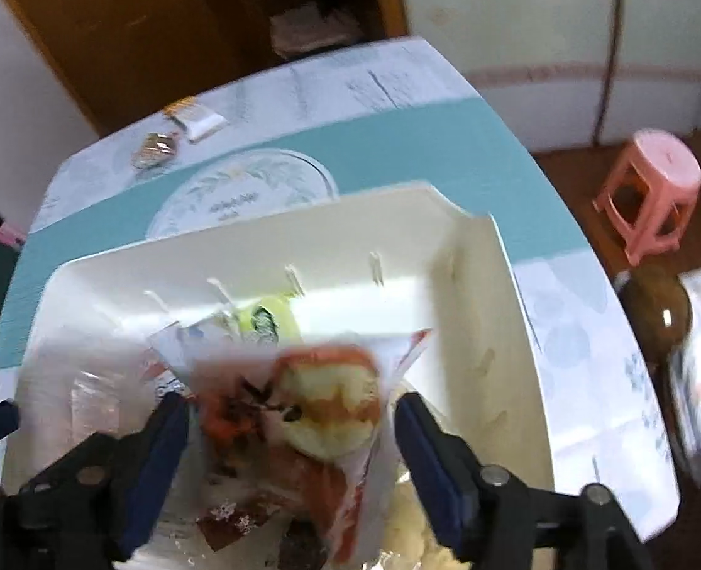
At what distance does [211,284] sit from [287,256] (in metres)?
0.064

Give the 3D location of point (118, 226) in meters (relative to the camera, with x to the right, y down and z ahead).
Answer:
(-0.262, -0.069, 0.378)

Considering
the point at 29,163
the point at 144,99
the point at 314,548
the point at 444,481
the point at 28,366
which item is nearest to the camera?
the point at 444,481

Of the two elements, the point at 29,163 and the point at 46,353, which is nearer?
the point at 46,353

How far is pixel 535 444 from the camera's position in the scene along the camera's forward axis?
14.0cm

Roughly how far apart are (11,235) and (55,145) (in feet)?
2.581

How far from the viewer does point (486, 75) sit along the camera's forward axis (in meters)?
0.941

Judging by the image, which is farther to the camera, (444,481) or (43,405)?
(43,405)

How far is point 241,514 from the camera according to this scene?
176mm

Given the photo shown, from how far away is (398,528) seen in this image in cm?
15.5

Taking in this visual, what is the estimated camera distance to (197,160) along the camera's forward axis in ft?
1.351

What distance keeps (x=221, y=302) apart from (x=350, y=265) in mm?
105

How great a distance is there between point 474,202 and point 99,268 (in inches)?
11.98

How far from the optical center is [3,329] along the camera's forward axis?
0.333 meters

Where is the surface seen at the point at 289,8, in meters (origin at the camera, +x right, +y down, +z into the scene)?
(-0.183, -1.036, 1.155)

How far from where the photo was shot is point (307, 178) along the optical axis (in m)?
0.355

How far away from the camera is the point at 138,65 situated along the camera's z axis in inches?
47.74

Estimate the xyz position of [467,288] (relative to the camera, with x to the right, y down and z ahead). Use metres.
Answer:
(0.076, 0.002, 0.240)

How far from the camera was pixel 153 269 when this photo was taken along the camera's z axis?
0.250 metres

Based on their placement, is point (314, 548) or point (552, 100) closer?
point (314, 548)

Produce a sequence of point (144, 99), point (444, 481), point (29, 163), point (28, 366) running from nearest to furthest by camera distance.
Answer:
point (444, 481) < point (28, 366) < point (29, 163) < point (144, 99)

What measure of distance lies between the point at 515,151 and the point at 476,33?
756 millimetres

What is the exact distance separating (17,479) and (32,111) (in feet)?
4.835
